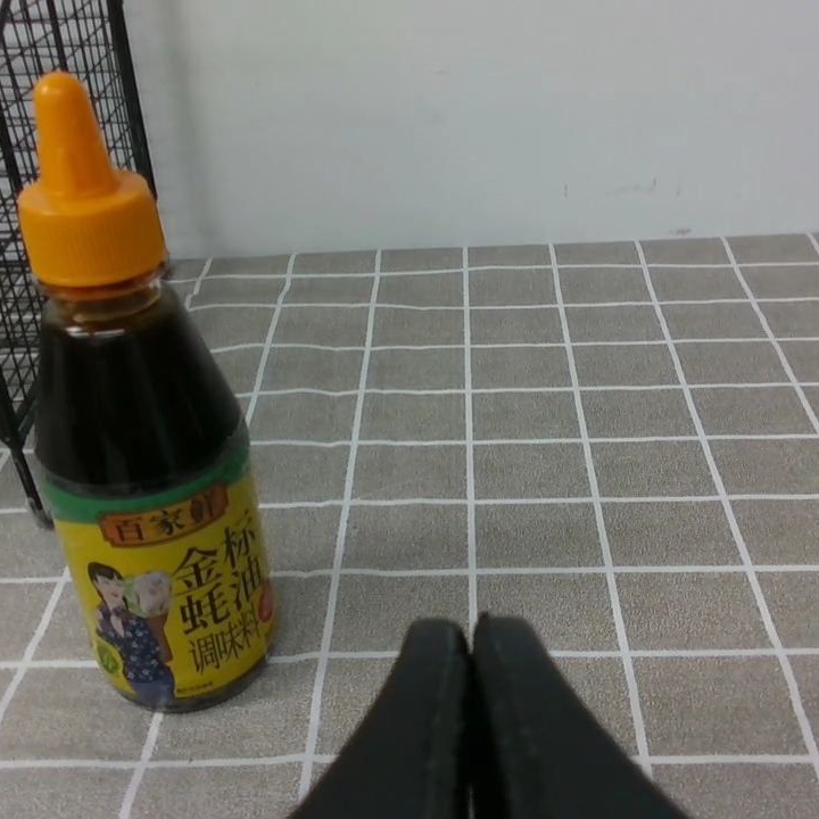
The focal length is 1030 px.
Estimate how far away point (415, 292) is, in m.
0.555
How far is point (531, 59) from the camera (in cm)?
53.9
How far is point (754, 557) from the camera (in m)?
0.371
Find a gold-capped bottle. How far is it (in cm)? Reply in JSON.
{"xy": [143, 453], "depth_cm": 26.8}
